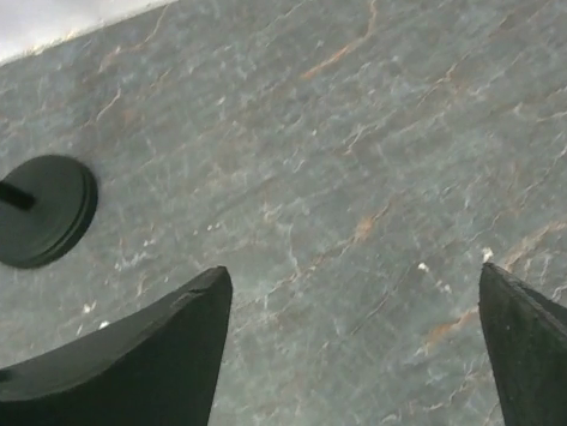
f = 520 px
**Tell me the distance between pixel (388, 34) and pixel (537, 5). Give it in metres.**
0.134 metres

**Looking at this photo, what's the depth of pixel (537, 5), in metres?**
0.431 metres

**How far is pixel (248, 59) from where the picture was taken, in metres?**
0.522 metres

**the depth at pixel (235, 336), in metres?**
0.407 metres

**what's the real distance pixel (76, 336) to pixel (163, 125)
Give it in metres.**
0.207 metres

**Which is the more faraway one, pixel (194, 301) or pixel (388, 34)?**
Pixel (388, 34)

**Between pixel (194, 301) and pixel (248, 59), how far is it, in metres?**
0.437 metres

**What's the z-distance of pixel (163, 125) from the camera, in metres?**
0.525 metres

